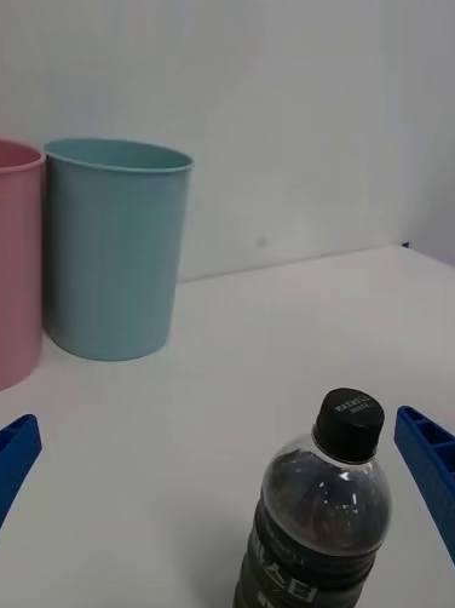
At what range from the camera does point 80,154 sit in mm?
550

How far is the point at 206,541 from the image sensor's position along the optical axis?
35.7cm

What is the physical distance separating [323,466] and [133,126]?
49.5 centimetres

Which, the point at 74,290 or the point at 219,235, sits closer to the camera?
the point at 74,290

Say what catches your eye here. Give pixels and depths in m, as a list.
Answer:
- bottle (314, 543): 0.231 m

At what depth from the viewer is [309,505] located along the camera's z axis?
0.233m

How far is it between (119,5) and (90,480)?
495 mm

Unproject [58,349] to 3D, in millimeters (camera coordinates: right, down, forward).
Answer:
(-195, 52, 549)

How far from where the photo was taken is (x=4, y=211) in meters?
0.395

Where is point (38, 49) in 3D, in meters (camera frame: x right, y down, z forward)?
(-0.202, -0.272, 0.493)

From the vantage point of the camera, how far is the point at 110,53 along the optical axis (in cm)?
53.7

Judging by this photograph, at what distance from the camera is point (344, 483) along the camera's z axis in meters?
0.232

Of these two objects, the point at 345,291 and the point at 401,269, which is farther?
the point at 401,269

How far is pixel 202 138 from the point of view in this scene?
655 millimetres

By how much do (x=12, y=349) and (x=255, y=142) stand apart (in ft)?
1.498

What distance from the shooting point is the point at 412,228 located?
1.066 m

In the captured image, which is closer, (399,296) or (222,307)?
(222,307)

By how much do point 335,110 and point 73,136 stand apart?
43.8 centimetres
